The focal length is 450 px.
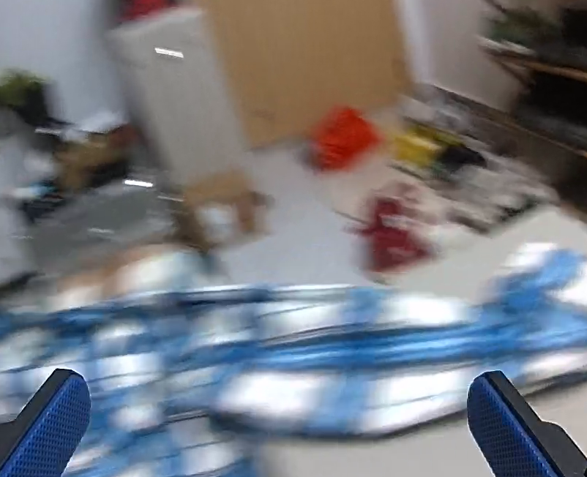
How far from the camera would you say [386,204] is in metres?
1.091

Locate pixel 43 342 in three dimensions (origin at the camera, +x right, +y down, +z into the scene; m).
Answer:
(-0.299, 0.125, 0.477)

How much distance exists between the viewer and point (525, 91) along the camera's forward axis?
1.149 meters

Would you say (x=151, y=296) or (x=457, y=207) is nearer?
(x=151, y=296)

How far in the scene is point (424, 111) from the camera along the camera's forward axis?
1645 millimetres

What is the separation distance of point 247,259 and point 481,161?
0.762 m

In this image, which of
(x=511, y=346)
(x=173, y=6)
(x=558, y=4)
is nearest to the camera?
(x=511, y=346)

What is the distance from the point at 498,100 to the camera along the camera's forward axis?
1.532 m

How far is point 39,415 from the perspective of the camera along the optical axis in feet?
0.270

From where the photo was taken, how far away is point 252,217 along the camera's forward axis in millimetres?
1398

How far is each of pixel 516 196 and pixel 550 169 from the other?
0.222 m

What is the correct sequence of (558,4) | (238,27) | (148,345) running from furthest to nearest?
(238,27), (558,4), (148,345)

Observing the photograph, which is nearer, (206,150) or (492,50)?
(492,50)

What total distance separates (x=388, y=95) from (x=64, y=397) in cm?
208.6

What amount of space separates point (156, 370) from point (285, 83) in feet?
5.373

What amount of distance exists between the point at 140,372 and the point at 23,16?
5.398 ft

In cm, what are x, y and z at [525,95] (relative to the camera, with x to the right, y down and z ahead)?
(67.5, -41.1, 114.7)

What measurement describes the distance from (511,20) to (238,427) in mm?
1187

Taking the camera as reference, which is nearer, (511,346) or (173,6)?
(511,346)

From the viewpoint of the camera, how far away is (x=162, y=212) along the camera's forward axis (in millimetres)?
1260

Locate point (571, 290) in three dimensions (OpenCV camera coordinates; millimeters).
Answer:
(212, 39, 298)

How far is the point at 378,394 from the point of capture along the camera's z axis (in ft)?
0.906

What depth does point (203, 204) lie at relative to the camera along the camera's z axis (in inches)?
52.11
